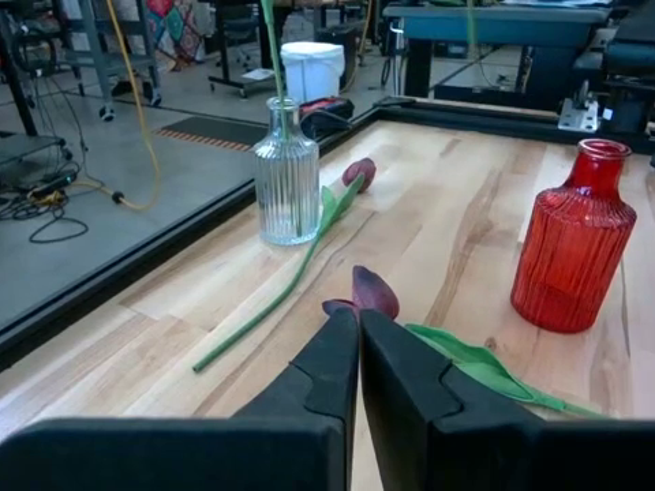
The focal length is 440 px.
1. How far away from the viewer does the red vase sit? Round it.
roughly 11 in
